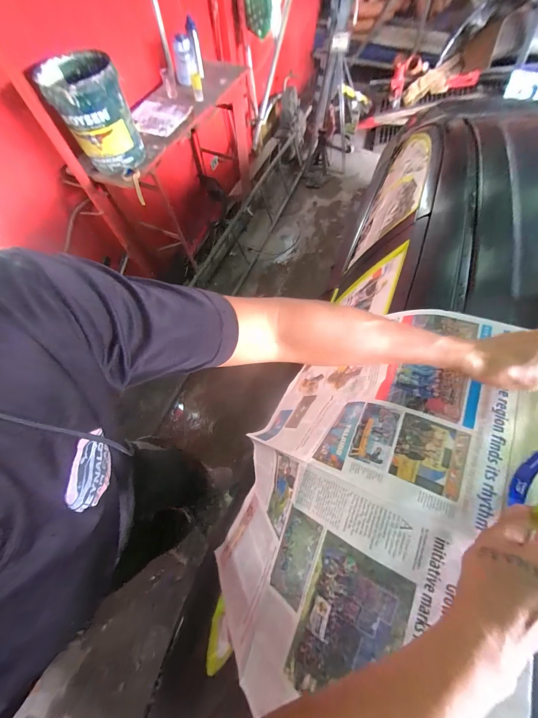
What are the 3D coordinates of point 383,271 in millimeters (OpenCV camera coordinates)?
(291, -224, 677)

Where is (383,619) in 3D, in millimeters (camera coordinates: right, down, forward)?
(133, 302, 308)

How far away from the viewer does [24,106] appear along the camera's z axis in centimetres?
100.5

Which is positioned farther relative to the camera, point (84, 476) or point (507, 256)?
point (507, 256)

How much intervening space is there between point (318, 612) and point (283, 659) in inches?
3.27

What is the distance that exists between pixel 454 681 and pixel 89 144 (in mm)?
1760

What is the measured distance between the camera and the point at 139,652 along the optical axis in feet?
3.995

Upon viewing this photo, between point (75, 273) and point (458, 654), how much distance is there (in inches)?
16.28

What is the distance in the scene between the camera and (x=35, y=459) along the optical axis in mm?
204

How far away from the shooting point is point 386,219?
2.773 feet

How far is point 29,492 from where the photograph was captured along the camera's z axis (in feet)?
0.660

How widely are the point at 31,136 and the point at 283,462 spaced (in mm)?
1557

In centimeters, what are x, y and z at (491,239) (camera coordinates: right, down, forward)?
(82.5, -44.4, 98.3)

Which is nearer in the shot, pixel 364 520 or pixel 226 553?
pixel 364 520

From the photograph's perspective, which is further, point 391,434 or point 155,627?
point 155,627

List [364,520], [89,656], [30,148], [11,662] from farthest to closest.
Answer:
[89,656] → [30,148] → [364,520] → [11,662]

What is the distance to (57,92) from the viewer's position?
3.208 feet

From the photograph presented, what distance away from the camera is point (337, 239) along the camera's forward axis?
230.6 centimetres

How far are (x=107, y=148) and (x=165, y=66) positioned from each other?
2.560 feet

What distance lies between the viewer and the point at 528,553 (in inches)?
8.83

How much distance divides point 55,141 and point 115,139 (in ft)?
0.800

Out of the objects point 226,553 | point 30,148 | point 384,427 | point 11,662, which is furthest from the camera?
point 30,148

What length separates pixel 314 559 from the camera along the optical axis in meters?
0.370
